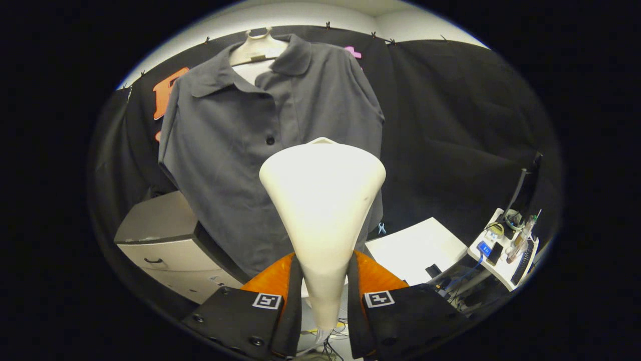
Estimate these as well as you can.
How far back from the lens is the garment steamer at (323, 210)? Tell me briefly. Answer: 12.4 cm or so.
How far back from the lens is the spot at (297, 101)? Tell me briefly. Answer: 25.5 cm or so.
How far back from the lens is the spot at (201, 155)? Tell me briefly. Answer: 23.3 cm or so.
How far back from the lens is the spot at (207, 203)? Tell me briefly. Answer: 26.3 cm or so.
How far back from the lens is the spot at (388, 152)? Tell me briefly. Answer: 120.5 cm or so.
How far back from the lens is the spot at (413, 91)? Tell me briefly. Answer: 83.8 cm or so.
